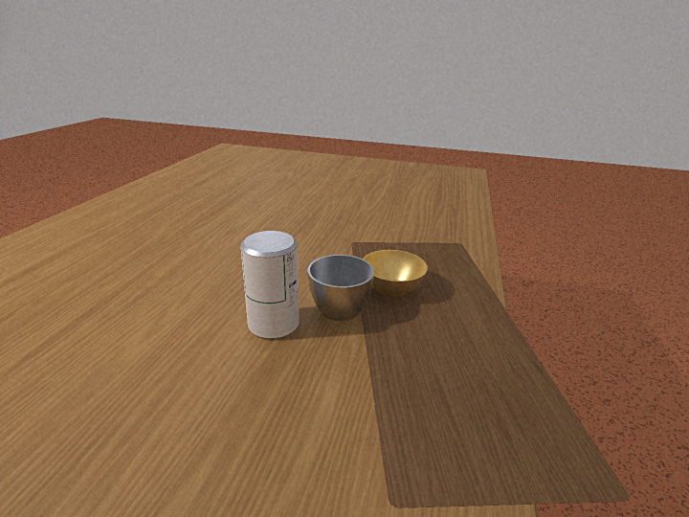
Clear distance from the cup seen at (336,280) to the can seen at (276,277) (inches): 0.7 inches
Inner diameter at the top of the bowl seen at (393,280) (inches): 3.6 inches
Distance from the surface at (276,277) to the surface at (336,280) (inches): 5.6 inches
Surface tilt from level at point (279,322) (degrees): 90 degrees
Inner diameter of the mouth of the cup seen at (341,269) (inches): 3.3 inches
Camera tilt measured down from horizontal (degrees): 28 degrees
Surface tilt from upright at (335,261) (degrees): 4 degrees
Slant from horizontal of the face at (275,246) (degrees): 1 degree
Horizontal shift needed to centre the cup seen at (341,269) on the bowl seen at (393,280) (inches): 3.8 inches
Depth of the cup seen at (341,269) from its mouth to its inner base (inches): 2.2 inches
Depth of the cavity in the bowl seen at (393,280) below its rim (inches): 1.5 inches
